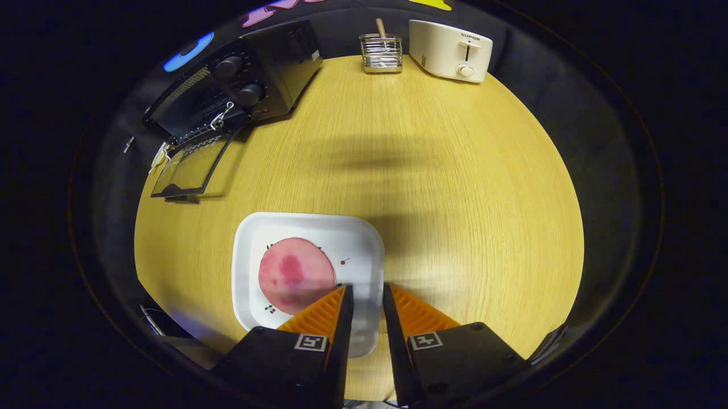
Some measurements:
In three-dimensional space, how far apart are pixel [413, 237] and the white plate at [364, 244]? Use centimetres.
4.5
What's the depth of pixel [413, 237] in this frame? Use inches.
6.4
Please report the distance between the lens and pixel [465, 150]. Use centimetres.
18.9
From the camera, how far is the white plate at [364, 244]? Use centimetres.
16.1
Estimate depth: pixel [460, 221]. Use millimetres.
163
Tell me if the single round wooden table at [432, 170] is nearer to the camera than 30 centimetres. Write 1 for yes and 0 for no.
1
